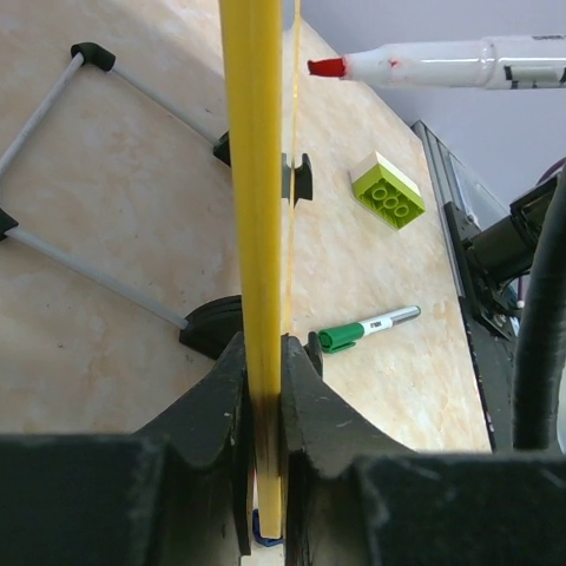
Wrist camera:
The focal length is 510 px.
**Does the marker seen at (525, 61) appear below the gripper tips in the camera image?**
No

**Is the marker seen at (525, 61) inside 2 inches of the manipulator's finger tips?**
No

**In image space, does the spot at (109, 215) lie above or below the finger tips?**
Above

